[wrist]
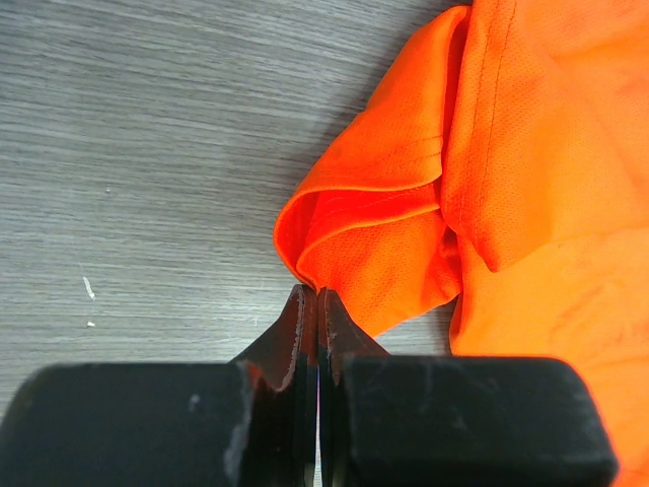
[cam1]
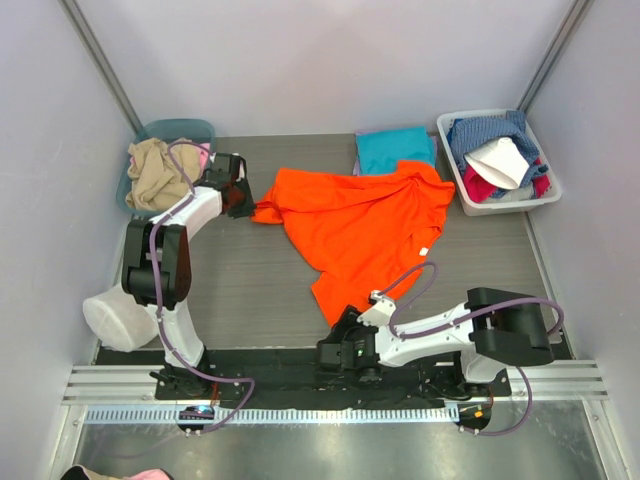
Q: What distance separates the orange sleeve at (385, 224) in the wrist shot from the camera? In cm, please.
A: Approx. 17 cm.
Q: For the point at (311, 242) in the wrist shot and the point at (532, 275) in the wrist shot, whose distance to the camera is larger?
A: The point at (532, 275) in the wrist shot.
